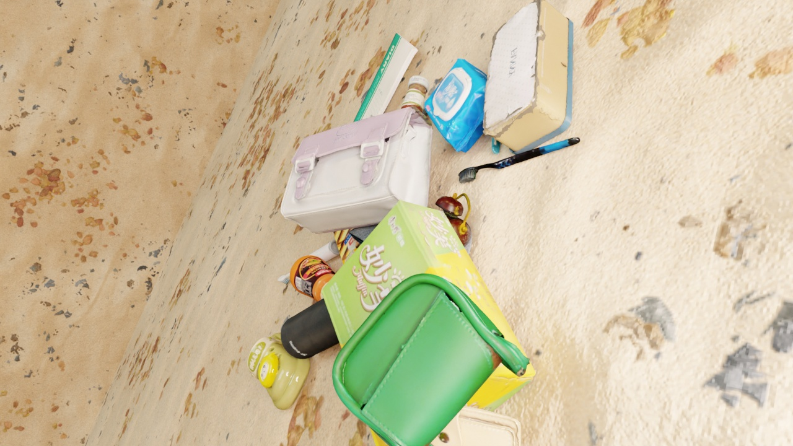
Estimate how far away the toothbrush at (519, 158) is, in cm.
64.5
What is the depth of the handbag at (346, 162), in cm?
77.7
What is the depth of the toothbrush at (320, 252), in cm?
102.8
